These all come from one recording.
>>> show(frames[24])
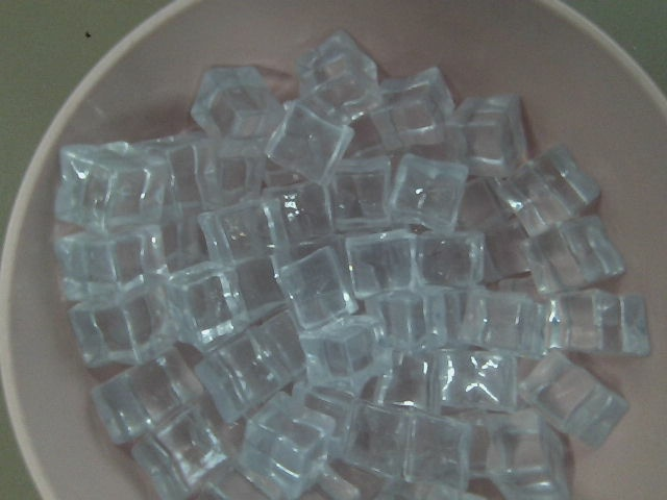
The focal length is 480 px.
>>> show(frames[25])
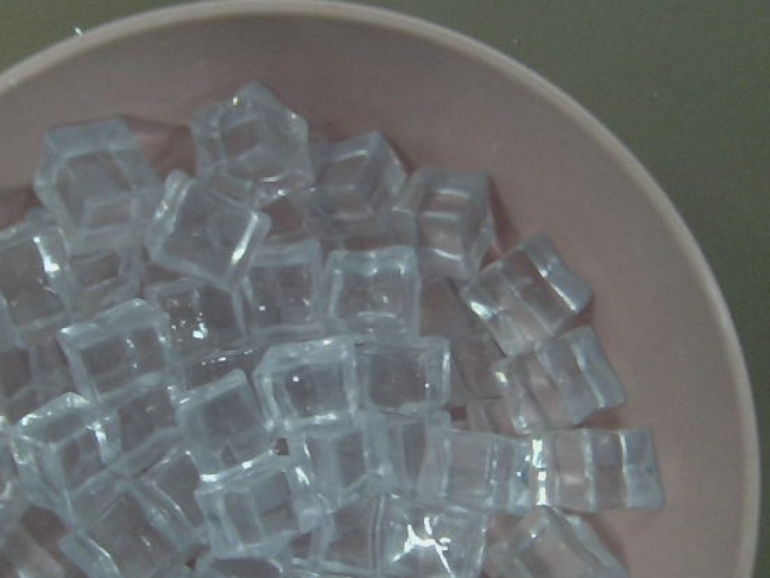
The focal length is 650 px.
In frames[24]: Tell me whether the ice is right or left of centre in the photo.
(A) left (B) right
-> B
